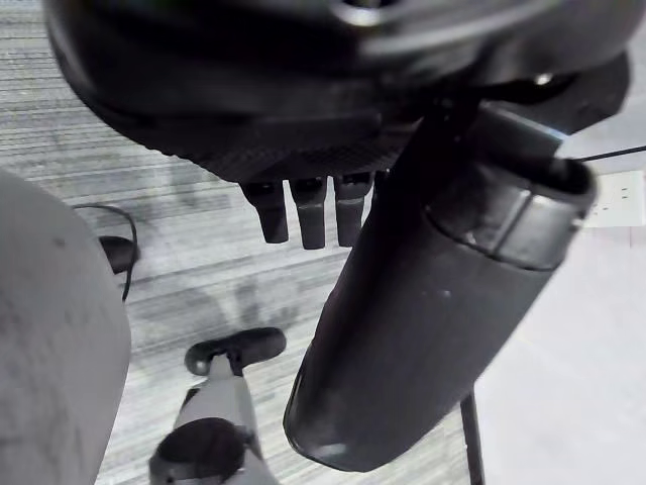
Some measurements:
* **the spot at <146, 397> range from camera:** 57.0 cm.
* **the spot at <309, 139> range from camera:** 6.3 cm.
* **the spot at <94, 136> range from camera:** 50.3 cm.
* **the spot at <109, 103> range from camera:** 5.4 cm.
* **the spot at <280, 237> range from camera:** 18.6 cm.
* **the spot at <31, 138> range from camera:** 47.3 cm.
